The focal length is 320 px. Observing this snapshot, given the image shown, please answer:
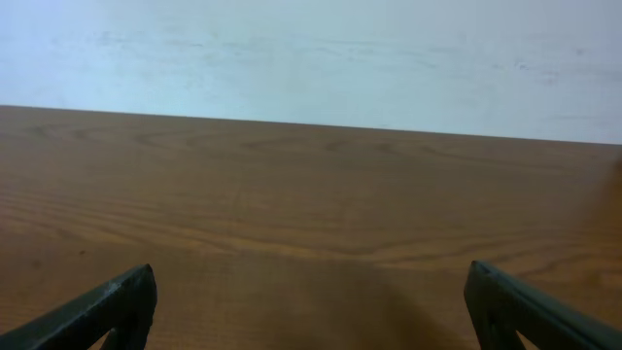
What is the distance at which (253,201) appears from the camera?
40.1cm

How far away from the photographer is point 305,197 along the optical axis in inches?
16.16

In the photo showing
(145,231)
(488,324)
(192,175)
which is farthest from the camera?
(192,175)

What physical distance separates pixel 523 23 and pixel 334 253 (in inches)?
18.20

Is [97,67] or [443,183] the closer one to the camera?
[443,183]

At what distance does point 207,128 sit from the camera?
57.5 centimetres

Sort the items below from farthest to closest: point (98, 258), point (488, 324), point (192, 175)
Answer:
point (192, 175) > point (98, 258) > point (488, 324)

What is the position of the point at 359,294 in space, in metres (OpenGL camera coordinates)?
(0.047, -0.111, -0.291)

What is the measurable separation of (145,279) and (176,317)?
0.678ft

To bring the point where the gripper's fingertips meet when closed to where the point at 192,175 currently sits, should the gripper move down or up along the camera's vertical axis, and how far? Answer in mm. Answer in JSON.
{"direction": "up", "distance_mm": 32}

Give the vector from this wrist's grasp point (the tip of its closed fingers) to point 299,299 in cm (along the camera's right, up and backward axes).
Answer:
(-0.7, -7.9, -18.8)

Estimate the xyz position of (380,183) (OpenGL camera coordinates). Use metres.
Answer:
(0.102, -0.014, -0.445)

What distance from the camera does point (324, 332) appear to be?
0.259m

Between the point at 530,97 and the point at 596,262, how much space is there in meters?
0.310

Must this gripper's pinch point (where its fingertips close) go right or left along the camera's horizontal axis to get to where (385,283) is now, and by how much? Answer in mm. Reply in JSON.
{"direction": "right", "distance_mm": 74}

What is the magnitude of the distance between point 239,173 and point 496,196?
0.358m

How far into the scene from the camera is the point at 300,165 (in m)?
0.476

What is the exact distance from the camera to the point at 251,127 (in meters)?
0.585

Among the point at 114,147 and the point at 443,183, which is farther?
the point at 114,147

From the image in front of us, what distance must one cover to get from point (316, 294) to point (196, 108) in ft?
1.497

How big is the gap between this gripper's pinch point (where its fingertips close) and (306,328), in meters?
0.190

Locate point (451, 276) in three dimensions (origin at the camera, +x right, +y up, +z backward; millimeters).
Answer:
(142, -102, -311)

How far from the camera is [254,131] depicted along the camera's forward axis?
22.56 inches

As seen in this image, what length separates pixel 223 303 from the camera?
27.7cm

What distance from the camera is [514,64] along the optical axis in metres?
0.510

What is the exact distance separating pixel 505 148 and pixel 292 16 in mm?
431

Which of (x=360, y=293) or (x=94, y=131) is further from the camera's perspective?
(x=94, y=131)
